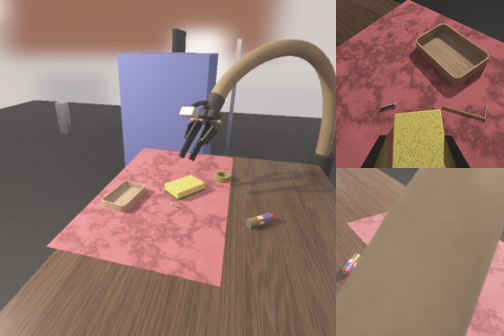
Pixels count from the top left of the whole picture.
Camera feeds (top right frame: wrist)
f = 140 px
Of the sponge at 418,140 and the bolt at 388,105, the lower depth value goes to the sponge.
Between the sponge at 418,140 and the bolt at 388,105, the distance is 8.0cm.
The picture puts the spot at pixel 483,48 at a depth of 27.2cm.
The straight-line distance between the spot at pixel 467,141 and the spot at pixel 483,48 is 17.1cm.
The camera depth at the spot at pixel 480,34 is 29.1cm.
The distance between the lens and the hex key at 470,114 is 21.0cm.
